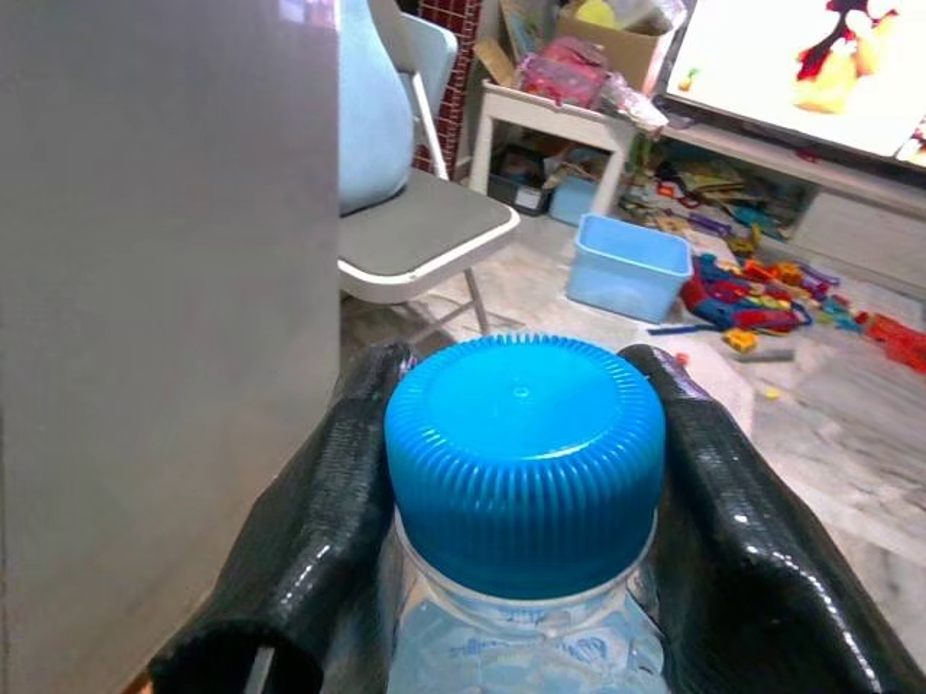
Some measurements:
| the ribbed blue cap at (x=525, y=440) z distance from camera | 6.2 centimetres. |
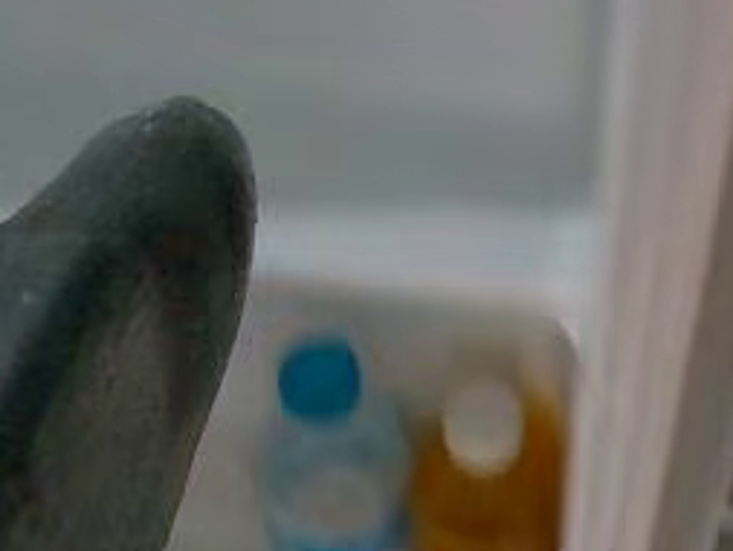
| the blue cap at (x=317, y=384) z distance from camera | 43.1 centimetres. |
